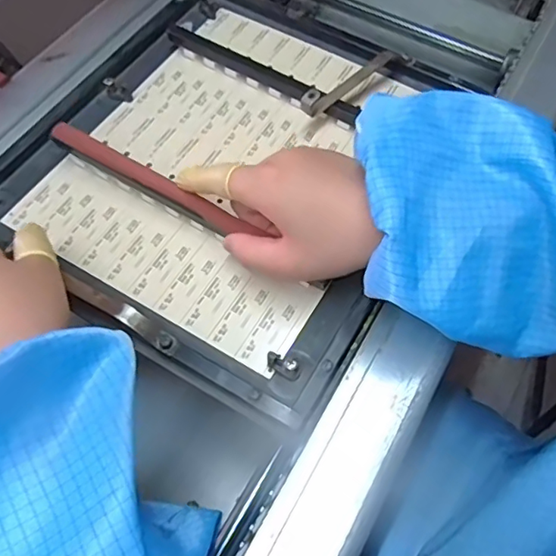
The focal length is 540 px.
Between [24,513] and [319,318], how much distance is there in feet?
0.620

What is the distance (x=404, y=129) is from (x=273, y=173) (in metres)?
0.072

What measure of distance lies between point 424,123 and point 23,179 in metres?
0.276

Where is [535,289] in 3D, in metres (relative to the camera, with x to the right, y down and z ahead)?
(0.150, 0.007, 0.311)

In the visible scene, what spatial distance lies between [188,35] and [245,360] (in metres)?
0.268

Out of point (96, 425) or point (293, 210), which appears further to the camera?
point (293, 210)

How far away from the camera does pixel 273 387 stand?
12.51 inches

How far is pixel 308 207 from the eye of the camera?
293 millimetres

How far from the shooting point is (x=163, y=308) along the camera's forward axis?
341 mm

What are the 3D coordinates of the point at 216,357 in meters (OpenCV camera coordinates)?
(-0.036, 0.047, 0.324)

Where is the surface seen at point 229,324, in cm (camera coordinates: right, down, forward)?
(-3.0, 2.9, 33.7)

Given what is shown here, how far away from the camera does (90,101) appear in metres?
0.426

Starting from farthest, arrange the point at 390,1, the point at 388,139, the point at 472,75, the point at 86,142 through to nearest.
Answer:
1. the point at 390,1
2. the point at 472,75
3. the point at 86,142
4. the point at 388,139

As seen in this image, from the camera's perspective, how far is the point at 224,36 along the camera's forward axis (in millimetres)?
458

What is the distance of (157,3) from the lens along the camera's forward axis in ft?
1.525

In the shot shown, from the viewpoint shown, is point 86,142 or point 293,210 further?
point 86,142

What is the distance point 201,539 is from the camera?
239 millimetres

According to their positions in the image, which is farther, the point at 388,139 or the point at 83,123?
the point at 83,123

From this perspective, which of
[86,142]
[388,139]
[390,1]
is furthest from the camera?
[390,1]

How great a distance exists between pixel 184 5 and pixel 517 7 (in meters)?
0.778

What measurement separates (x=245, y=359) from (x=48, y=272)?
0.119 m

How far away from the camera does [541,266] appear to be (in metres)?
0.304

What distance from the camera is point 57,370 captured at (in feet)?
0.728
